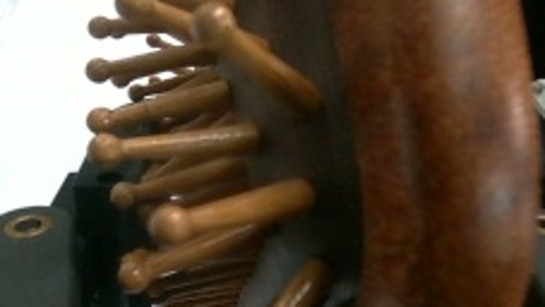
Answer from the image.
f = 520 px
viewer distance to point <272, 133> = 8 centimetres
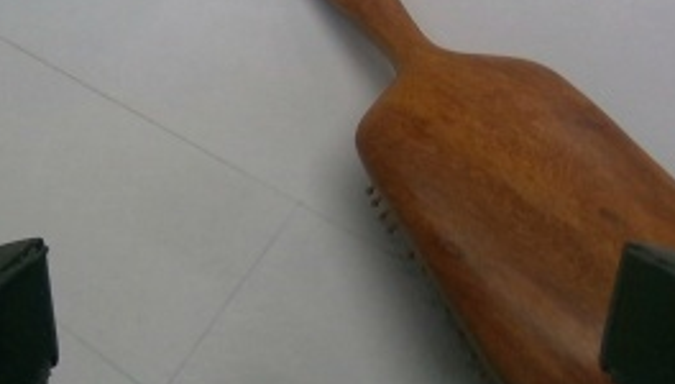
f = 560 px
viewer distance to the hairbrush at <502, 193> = 18 centimetres
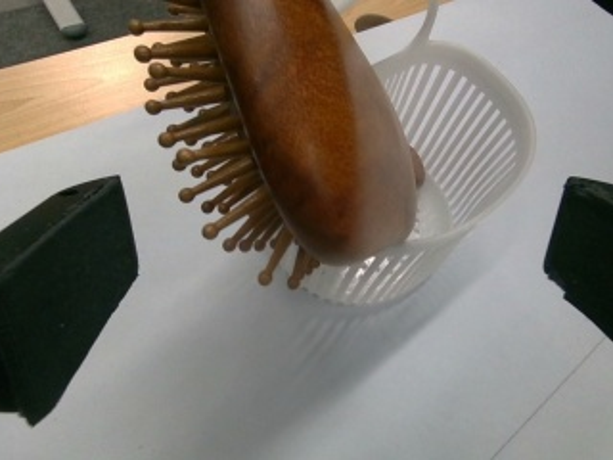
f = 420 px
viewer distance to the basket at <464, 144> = 24 centimetres
